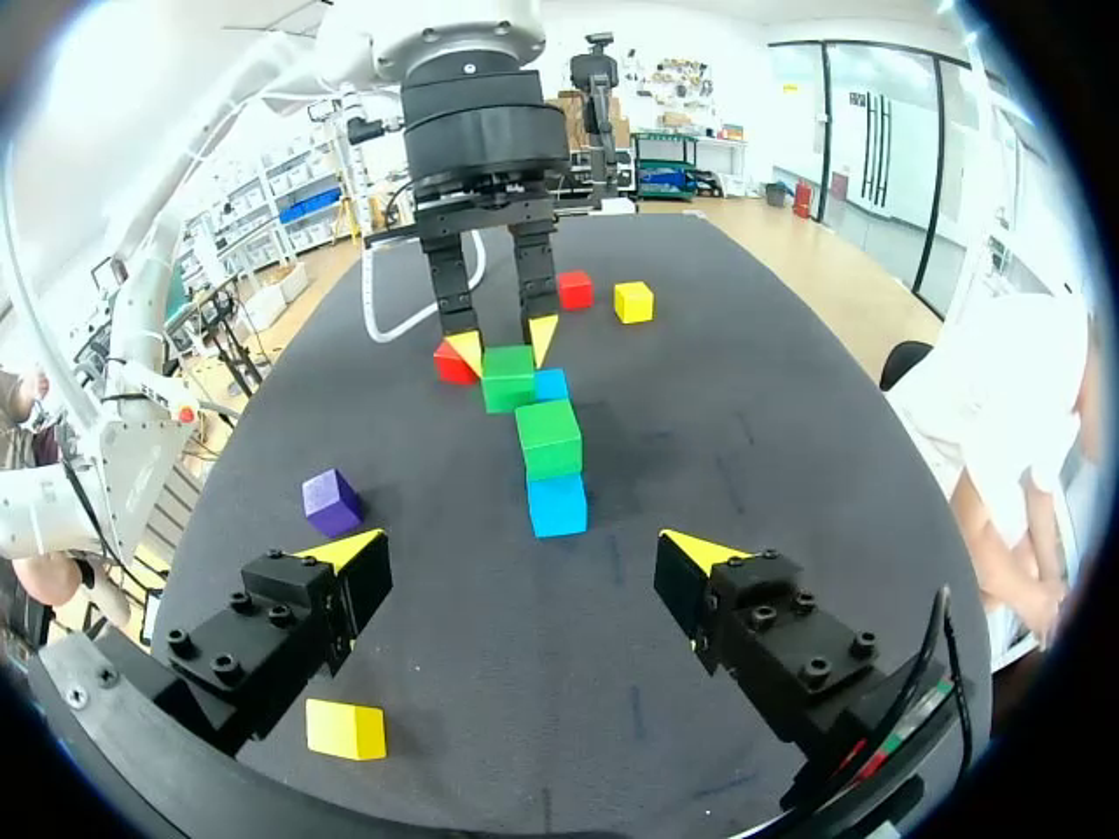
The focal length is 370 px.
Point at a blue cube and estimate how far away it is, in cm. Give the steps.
Location: (556, 499)
Edge pixels: (531, 510), (586, 502)
Size in the image = sqrt((586 - 531)^2 + (510 - 502)^2) = 56 px
True size: about 2.9 cm
Distance = focal length * true size / size in the image = 370 * 2.9 / 56 = 19.2 cm
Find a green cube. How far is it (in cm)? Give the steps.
Location: (549, 432)
Edge pixels: (543, 402), (558, 476)
Size in the image = sqrt((558 - 543)^2 + (476 - 402)^2) = 76 px
True size: about 4.0 cm
Distance = focal length * true size / size in the image = 370 * 4.0 / 76 = 19.5 cm
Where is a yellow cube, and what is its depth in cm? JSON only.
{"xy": [632, 296], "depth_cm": 33.4}
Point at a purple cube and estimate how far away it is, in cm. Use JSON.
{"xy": [333, 506], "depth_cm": 20.1}
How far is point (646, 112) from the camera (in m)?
3.013
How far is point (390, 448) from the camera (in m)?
0.269
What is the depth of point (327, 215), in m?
3.391
